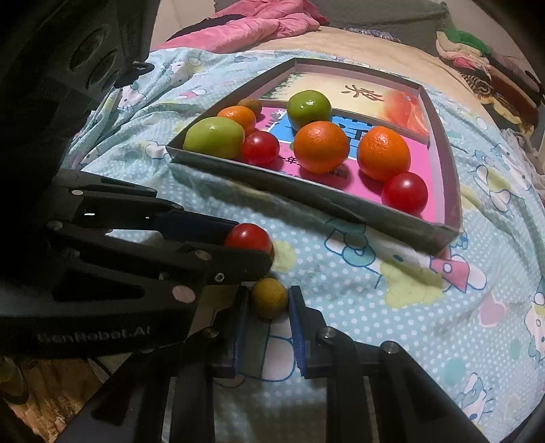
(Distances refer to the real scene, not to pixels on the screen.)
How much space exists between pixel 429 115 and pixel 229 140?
24.3cm

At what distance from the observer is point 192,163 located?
147 millimetres

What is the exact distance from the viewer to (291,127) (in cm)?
18.6

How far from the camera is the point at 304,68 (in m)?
0.263

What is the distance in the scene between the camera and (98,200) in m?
0.080

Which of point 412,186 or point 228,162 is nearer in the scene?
point 412,186

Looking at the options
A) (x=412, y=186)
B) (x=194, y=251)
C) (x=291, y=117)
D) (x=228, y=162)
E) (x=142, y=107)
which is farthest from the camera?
(x=142, y=107)

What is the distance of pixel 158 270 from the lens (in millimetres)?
63

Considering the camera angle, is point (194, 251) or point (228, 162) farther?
point (228, 162)

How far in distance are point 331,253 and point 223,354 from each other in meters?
0.088

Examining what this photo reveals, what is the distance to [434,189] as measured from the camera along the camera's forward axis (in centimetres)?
12.8

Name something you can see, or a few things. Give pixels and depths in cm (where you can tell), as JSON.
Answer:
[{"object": "tomato", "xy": [248, 236], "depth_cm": 11.9}, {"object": "small yellow-brown fruit", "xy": [268, 298], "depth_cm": 10.8}, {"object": "pink quilt", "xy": [258, 20]}]

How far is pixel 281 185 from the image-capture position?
12.1 centimetres

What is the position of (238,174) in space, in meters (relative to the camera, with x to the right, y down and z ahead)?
(-0.021, -0.042, 0.132)

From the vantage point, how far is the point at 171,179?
0.541 feet

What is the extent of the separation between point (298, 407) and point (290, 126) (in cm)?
22.7

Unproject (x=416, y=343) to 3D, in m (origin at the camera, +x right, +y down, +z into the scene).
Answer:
(0.082, 0.059, 0.085)

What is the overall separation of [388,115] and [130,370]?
0.284 meters
